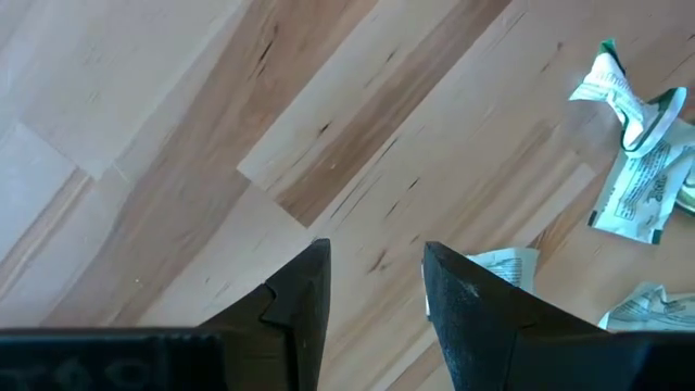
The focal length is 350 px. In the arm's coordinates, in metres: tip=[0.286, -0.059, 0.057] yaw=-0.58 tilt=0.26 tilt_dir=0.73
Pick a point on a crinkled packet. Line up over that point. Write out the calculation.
Crinkled packet: at (649, 169)
Where the gripper would land: (363, 226)
Error right in the image ≈ 0.136 m
Error up in the image ≈ 0.027 m
Image right, in the arm's axes = (cos(yaw), sin(yaw)) = (cos(-0.58), sin(-0.58)) = (0.836, -0.548)
Image up, in the arm's axes = (-sin(yaw), cos(yaw)) = (0.548, 0.836)
Move = error right × image right + error up × image up = 0.136 × (0.836, -0.548) + 0.027 × (0.548, 0.836) = (0.128, -0.052) m
Target = tip + move = (0.286, -0.059) + (0.128, -0.052) = (0.414, -0.111) m
Distance to move = √(0.128² + (-0.052)²) = 0.138 m
Lined up to begin with (within 0.02 m)? 0.138 ≥ 0.02, so no
